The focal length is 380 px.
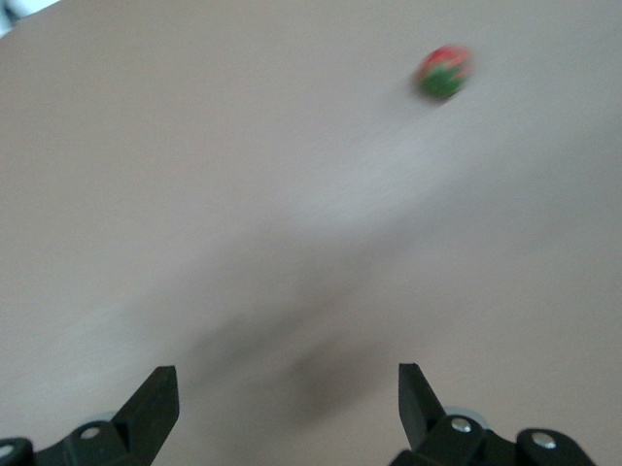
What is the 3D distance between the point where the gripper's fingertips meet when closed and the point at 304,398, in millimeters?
143

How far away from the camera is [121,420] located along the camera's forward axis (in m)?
0.114

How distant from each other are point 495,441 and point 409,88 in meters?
0.243

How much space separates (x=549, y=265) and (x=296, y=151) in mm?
206

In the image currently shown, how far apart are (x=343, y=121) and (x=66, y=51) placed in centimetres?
22.7

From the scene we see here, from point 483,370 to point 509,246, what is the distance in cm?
9.5

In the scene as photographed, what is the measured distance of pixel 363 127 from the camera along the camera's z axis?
28.2 cm

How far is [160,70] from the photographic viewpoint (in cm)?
29.1

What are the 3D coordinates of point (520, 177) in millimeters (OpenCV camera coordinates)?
(152, -42, 275)

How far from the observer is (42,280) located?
30.1 centimetres

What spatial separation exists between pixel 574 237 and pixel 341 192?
0.174 metres

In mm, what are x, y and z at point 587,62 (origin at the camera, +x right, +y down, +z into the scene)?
(198, -124, 269)

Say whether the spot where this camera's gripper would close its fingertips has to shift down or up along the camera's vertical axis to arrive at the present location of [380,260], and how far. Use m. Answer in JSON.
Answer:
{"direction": "up", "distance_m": 0.040}

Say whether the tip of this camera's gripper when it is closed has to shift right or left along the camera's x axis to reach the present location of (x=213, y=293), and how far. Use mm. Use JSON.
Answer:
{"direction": "left", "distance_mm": 67}

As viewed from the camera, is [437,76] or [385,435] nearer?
[437,76]

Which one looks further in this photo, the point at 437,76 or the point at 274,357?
the point at 274,357

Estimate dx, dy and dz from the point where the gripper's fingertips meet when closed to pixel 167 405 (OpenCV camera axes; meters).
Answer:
(-0.043, 0.004, -0.025)

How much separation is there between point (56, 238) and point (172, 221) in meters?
0.097

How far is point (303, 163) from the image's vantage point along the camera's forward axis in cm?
28.6

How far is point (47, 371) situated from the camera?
301 millimetres

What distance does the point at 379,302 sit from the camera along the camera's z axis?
0.928 ft

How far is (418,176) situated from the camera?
0.280 metres

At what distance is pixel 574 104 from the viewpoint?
0.886ft

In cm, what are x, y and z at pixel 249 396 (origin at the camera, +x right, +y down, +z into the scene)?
(-5.0, 12.6, 29.2)
